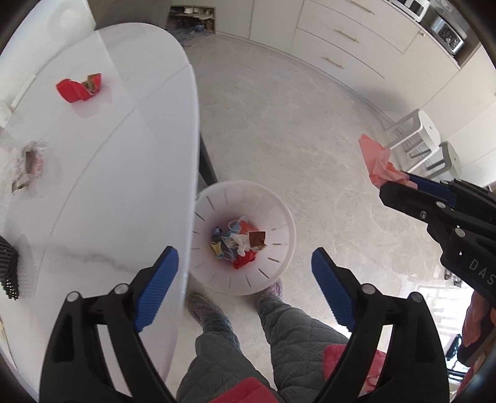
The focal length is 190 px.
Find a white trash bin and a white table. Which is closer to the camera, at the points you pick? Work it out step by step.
White trash bin: pixel (279, 214), depth ~ 43.8 cm
White table: pixel (124, 186), depth ~ 17.5 cm
Depths: 17.5 < 43.8
Closer: white table
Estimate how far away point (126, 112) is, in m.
0.20
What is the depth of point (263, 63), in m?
1.20
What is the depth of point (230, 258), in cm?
57.5
